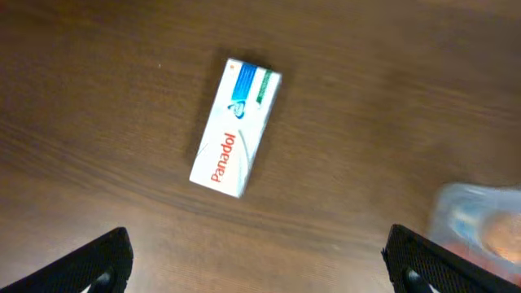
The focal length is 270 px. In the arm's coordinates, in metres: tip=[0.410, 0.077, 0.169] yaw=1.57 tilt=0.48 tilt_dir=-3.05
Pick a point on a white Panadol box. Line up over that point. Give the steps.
White Panadol box: pixel (245, 97)
Where the gripper would land: (268, 183)
Gap right in the picture: about -0.022 m
Gap up in the picture: about 0.083 m
Picture right, in the arm's axes = (cos(yaw), sin(yaw)) = (cos(1.57), sin(1.57)) = (0.001, 1.000)
Picture up, in the arm's axes = (-sin(yaw), cos(yaw)) = (-1.000, 0.001)
Move = gap right * picture right + gap up * picture up = -0.022 * (0.001, 1.000) + 0.083 * (-1.000, 0.001) = (-0.083, -0.022) m
Target = tip + move = (0.410, 0.077) + (-0.083, -0.022) = (0.327, 0.055) m
Length of the move = sqrt((-0.083)^2 + (-0.022)^2) = 0.086 m
Already lined up (within 0.02 m)? 0.086 >= 0.02, so no
